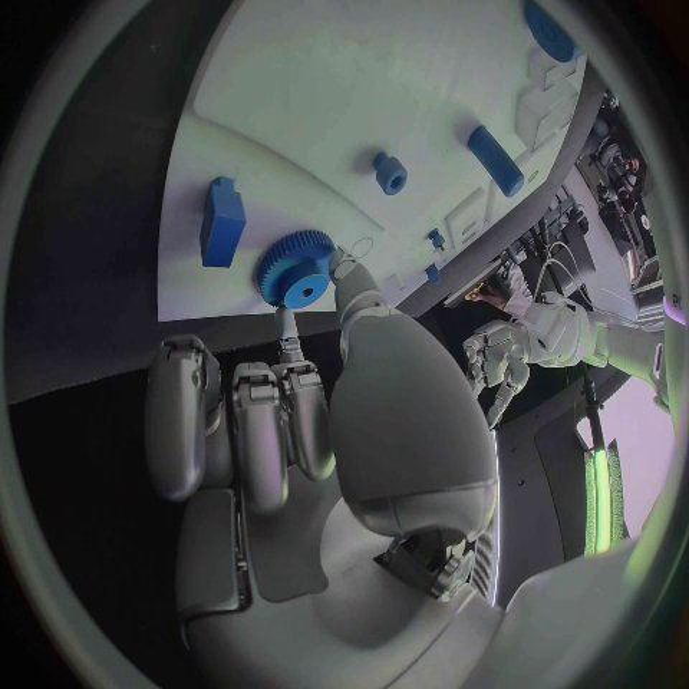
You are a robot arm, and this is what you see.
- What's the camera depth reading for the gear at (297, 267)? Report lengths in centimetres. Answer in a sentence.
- The distance between the lens and the gear at (297, 267) is 11.6 centimeters.
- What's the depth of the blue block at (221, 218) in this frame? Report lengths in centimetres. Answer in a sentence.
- The distance from the camera to the blue block at (221, 218) is 5.3 centimeters.
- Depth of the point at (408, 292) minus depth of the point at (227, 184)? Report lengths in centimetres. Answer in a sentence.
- The front-to-back separation from the point at (227, 184) back to the point at (408, 292) is 29.4 centimeters.
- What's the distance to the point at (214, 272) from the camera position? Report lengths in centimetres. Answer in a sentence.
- In camera coordinates, the point at (214, 272) has a depth of 10.2 centimeters.
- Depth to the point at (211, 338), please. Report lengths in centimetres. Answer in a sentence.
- The distance from the camera to the point at (211, 338) is 16.4 centimeters.
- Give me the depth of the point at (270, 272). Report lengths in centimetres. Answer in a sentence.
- The point at (270, 272) is at a depth of 10.8 centimeters.
